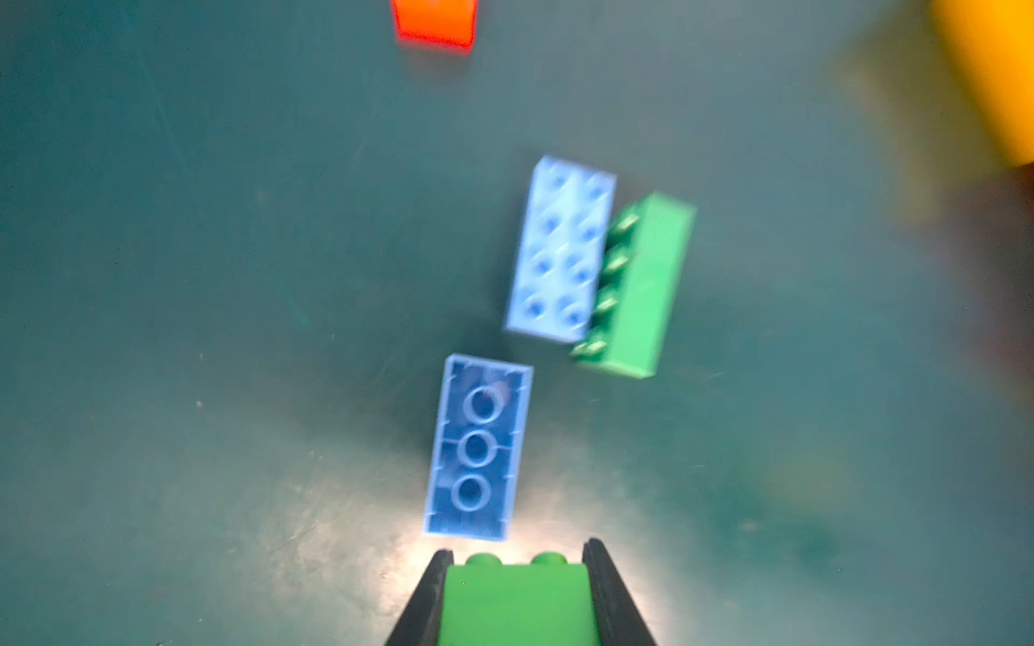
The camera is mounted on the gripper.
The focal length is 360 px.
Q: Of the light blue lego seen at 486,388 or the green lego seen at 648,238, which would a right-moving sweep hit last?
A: The green lego
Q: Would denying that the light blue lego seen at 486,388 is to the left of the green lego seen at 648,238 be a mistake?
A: Yes
